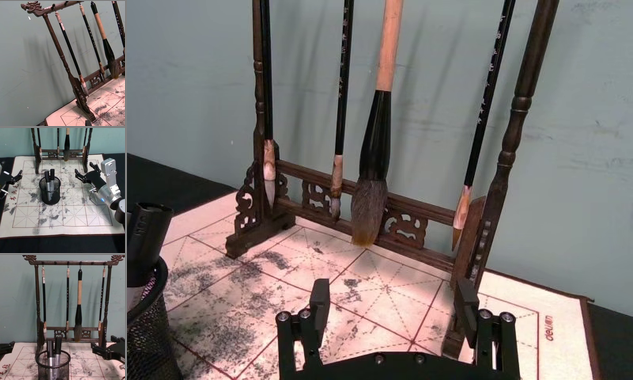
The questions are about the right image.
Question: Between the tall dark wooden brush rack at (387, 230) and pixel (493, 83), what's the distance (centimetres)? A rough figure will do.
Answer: That's roughly 16 cm.

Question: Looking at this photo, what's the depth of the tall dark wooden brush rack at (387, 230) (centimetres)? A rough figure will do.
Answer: The depth is 30 cm.

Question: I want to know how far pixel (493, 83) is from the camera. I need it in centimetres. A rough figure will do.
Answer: Roughly 21 cm from the viewpoint.

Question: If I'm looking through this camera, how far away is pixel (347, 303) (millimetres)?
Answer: 298 mm.

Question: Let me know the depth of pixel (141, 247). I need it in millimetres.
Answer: Around 179 mm.

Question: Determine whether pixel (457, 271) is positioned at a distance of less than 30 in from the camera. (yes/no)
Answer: Yes

